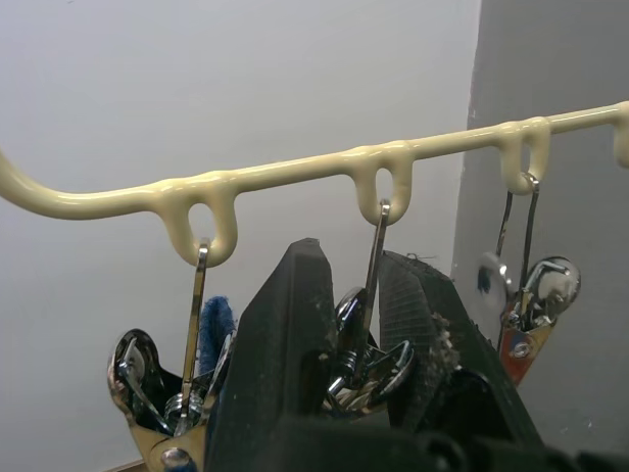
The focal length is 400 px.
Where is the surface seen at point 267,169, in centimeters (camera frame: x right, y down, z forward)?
(-1.4, -2.0, 12.1)

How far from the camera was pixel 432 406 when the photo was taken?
0.07 m

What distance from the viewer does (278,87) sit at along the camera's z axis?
2.384 ft

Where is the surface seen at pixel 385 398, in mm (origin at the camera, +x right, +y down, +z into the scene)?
(13, 30, 73)

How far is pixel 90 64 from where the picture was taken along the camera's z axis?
61.1 cm

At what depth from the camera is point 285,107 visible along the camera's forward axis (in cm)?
74.4

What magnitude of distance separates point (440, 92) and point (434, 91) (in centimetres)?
1.7

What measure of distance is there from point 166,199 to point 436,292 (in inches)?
2.92

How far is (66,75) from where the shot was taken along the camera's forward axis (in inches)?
23.82

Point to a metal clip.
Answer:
(360, 340)

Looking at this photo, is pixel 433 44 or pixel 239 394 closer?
pixel 239 394

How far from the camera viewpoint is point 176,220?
0.368 feet

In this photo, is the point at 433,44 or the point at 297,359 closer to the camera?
the point at 297,359

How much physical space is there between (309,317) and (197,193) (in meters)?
0.06

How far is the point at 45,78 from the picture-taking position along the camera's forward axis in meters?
0.60

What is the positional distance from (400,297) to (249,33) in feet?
2.29

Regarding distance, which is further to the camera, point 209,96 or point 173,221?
point 209,96

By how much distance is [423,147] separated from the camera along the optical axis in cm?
13.3
